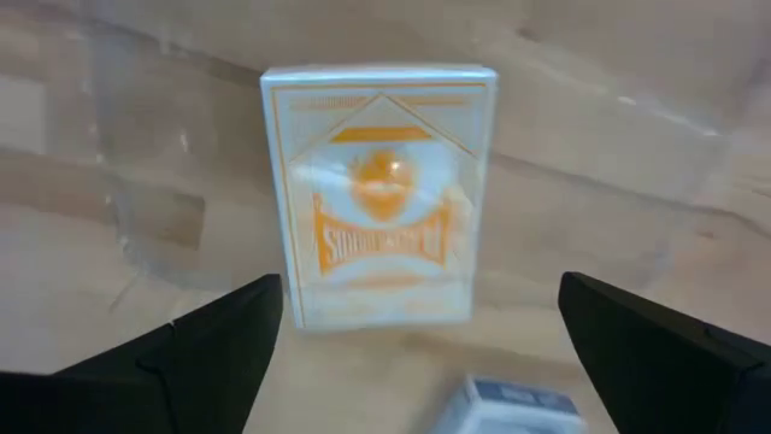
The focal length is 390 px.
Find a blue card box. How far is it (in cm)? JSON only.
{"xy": [512, 408], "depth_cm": 19.2}
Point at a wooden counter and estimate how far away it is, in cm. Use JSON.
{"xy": [48, 314], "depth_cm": 16.1}
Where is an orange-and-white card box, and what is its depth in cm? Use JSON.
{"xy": [378, 212], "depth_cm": 12.7}
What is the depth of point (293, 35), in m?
0.122
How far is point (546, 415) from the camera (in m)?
0.197
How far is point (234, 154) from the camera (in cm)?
13.7
